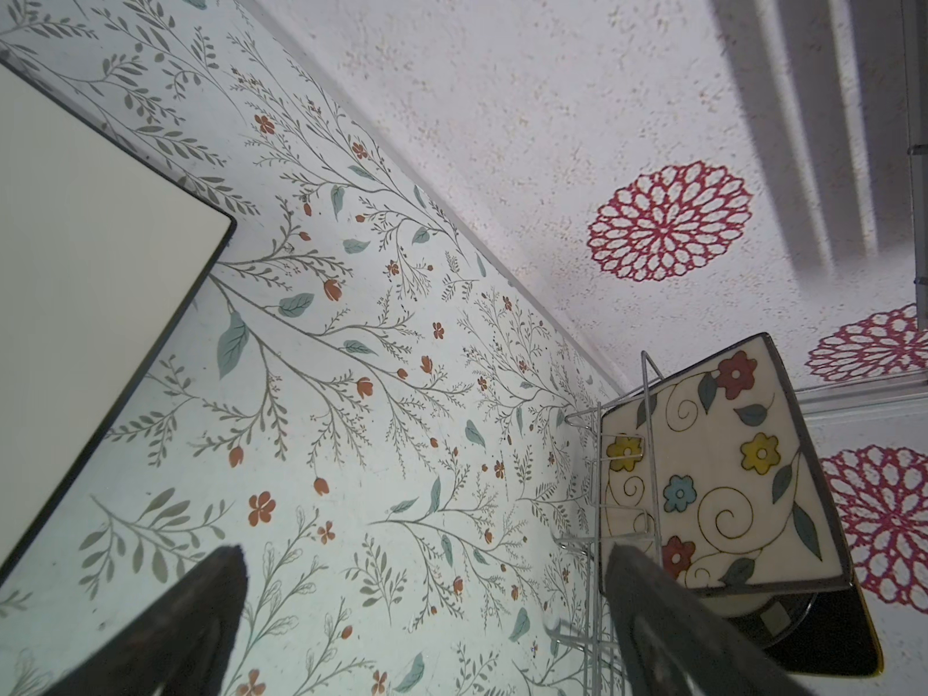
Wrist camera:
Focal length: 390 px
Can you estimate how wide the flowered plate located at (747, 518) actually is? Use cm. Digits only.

19.8

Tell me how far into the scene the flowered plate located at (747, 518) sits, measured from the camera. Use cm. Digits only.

31.3

